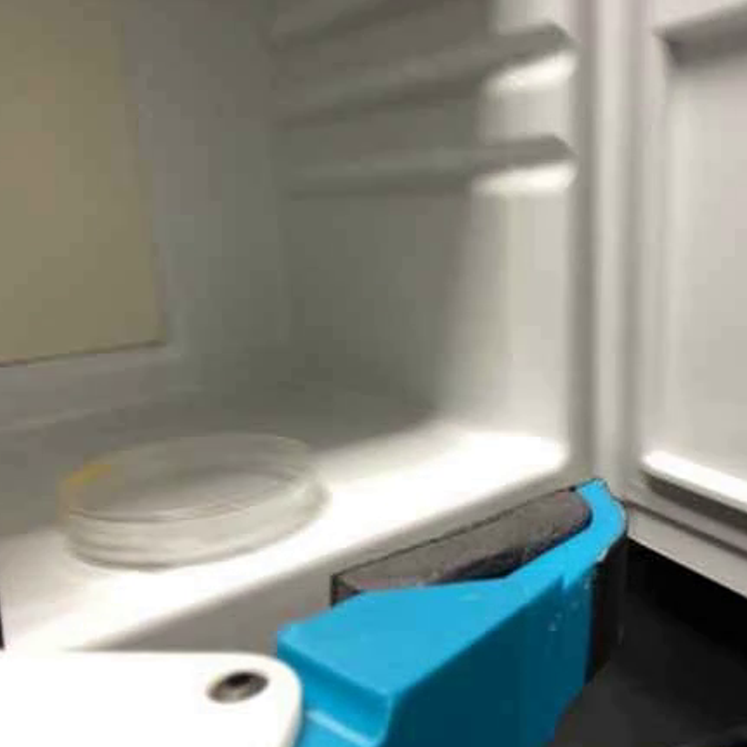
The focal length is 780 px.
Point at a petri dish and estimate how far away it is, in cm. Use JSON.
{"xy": [174, 479], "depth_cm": 33.7}
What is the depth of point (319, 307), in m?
0.51
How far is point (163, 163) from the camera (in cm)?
48.2
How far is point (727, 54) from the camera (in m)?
0.26
